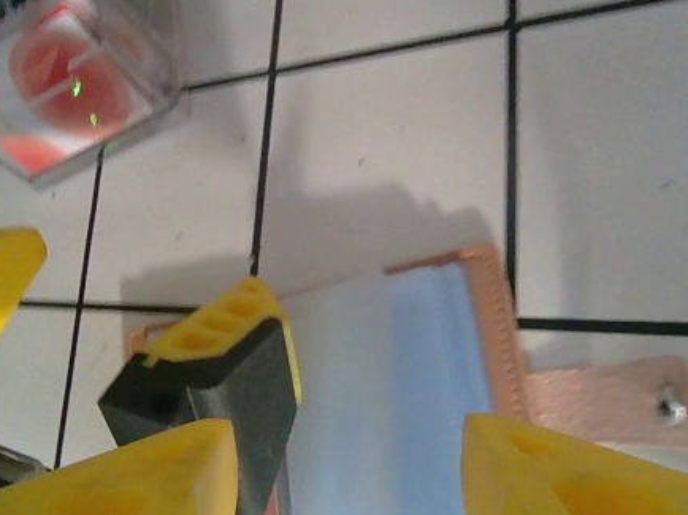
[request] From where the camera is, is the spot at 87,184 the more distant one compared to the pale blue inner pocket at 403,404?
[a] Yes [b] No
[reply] a
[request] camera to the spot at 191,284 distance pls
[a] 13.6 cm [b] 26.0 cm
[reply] b
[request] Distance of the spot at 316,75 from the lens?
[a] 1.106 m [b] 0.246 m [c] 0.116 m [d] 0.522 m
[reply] b
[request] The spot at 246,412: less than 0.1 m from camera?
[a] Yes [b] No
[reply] b
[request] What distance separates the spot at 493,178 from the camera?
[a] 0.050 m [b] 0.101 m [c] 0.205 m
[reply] c
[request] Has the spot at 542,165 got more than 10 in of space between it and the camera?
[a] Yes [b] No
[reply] b
